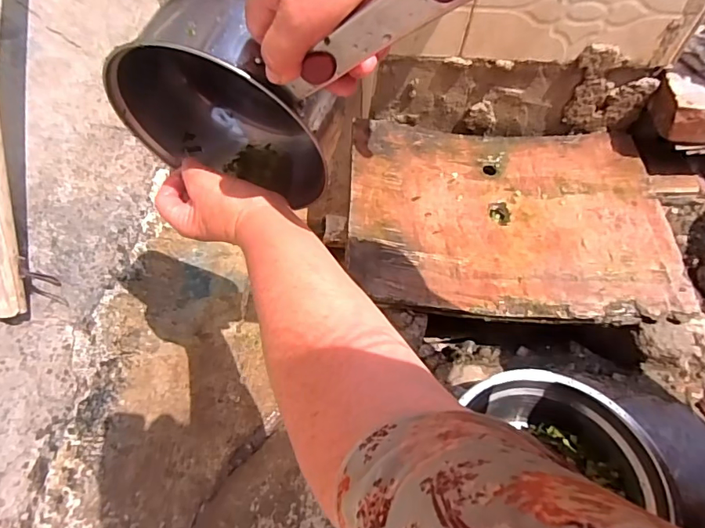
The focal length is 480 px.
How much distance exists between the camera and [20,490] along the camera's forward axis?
1.603ft

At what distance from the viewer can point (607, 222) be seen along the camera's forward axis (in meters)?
0.672

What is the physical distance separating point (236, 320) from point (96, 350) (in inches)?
8.09

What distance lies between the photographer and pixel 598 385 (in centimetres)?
60.8

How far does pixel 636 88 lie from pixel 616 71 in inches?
1.73

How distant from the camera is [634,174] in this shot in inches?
27.78

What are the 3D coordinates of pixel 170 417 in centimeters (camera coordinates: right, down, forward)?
(-24.5, 20.6, 61.9)

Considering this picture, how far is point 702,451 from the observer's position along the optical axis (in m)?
0.573

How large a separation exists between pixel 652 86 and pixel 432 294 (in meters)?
0.431

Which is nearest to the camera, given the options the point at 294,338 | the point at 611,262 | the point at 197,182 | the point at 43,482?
the point at 294,338

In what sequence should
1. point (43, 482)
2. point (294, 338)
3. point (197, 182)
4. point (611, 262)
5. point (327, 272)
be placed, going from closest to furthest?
point (294, 338)
point (327, 272)
point (197, 182)
point (43, 482)
point (611, 262)

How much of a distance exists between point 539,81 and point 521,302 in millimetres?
319

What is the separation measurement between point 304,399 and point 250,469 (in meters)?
0.377

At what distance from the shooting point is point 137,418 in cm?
63.0

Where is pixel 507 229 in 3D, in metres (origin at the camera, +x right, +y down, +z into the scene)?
(0.209, -0.046, 0.672)

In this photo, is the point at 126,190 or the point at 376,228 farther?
the point at 126,190

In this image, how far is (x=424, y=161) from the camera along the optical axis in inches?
28.41

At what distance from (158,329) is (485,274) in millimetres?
484

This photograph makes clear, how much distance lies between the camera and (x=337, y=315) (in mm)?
274

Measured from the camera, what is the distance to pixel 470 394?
0.524 m

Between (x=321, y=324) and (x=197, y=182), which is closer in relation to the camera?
(x=321, y=324)

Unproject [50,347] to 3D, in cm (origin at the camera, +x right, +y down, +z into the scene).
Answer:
(-39.0, 10.8, 58.0)

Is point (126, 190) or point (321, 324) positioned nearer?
point (321, 324)
